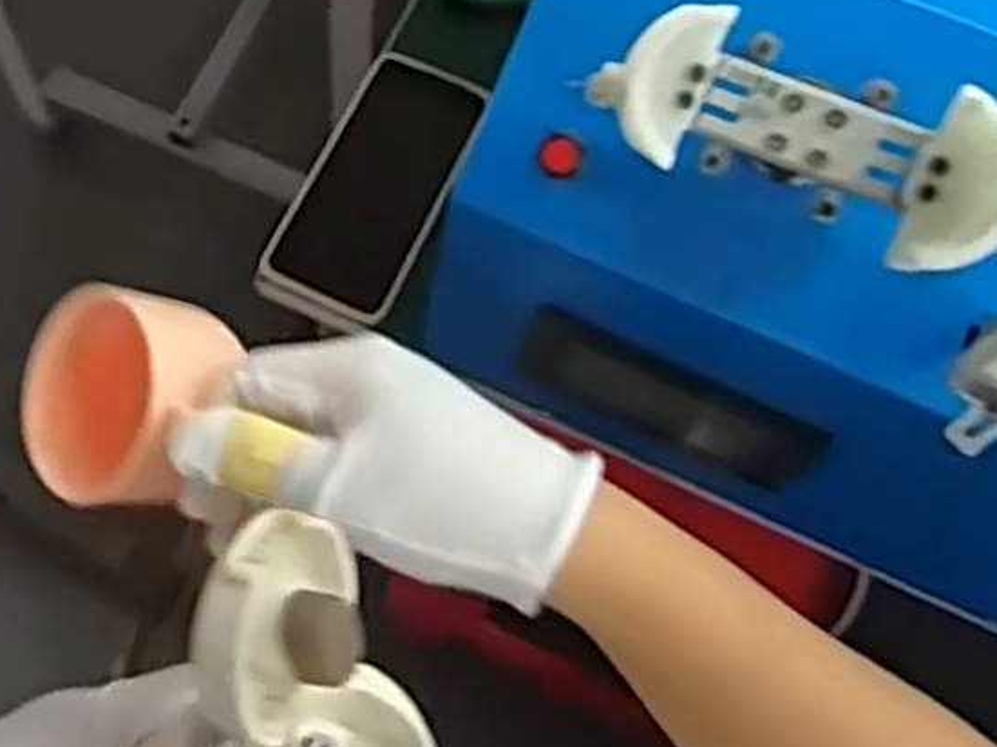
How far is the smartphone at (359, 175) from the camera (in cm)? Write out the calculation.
Edge pixels: (443, 72), (305, 319)
Physical span across the view ≈ 17.0 cm
Span in pixels = √((443 − 305)² + (319 − 72)²) = 283 px
Focal length ≈ 1240 px
Depth = focal length × physical span / span in pixels = 1240 × 17.0 / 283 = 74.5 cm
